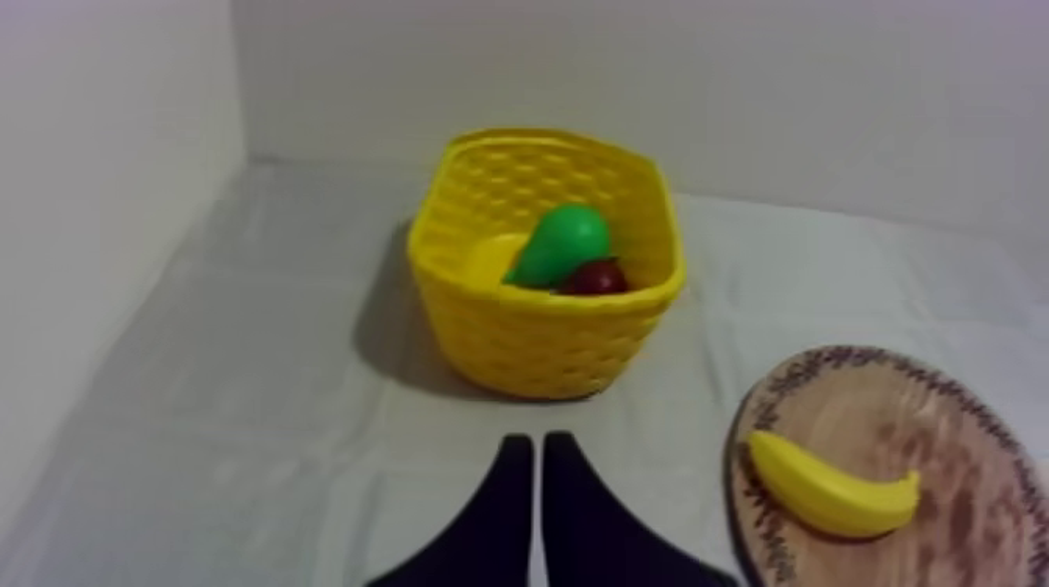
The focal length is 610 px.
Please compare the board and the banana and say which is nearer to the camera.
The banana.
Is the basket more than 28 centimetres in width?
No.
